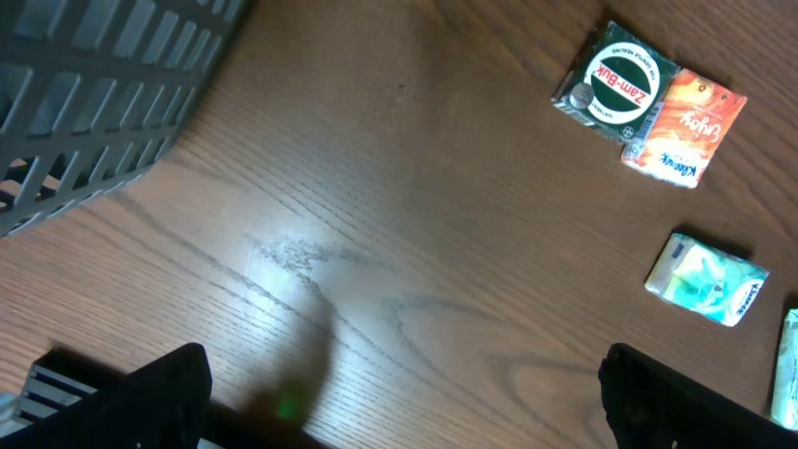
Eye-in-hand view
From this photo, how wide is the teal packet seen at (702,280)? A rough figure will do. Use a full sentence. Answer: The span of the teal packet seen at (702,280) from edge to edge is 2 inches.
